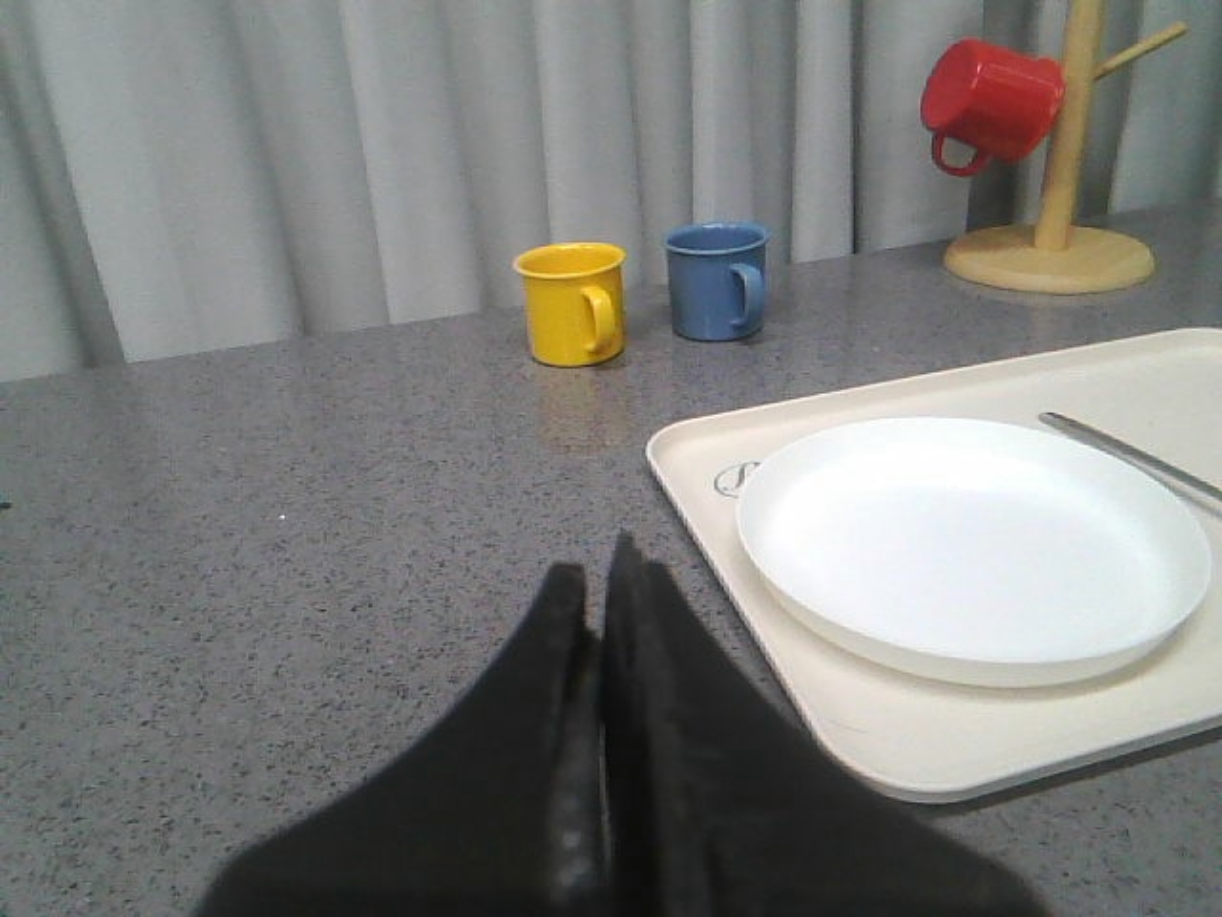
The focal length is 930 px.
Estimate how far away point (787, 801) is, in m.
0.07
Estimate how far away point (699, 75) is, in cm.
72.7
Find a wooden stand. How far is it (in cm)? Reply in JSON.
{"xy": [1054, 256], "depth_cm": 73.0}
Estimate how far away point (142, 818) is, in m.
0.31
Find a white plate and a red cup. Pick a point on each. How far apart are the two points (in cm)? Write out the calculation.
White plate: pixel (969, 553), depth ≈ 40.5 cm
Red cup: pixel (990, 96), depth ≈ 64.9 cm
Offset across the image ≈ 29.8 cm
Depth offset = 64.9 − 40.5 = 24.4 cm
Distance = √(offset across the image² + depth offset²) = √(29.8² + 24.4²) = 38.5 cm
